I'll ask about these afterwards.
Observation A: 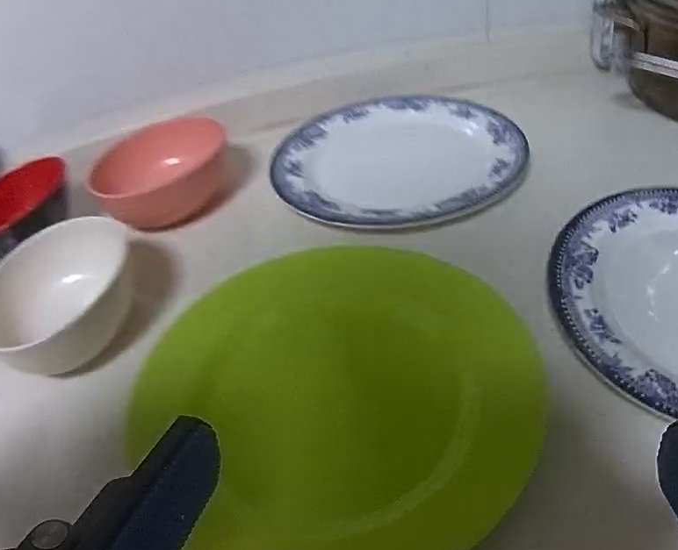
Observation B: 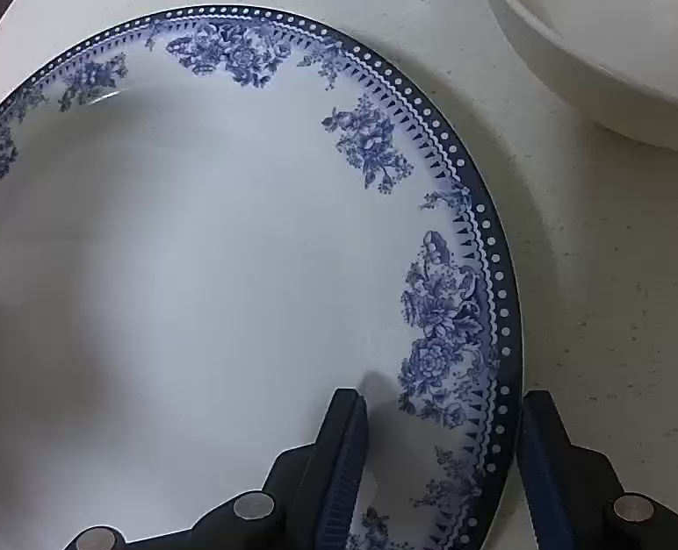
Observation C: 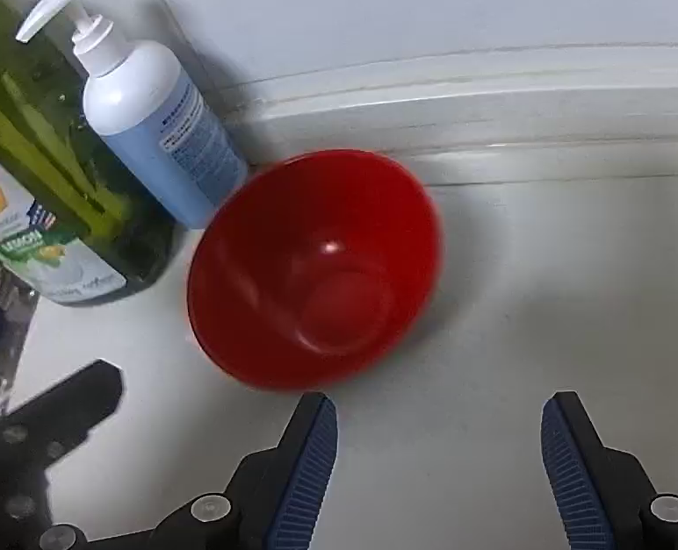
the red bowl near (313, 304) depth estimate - 28.2cm
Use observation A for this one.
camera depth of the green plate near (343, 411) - 27.5cm
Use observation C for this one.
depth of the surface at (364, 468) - 24.6cm
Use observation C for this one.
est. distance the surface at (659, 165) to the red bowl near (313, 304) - 21.4cm
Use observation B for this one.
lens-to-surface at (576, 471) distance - 8.0cm
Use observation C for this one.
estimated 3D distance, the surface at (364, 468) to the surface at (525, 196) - 17.3cm
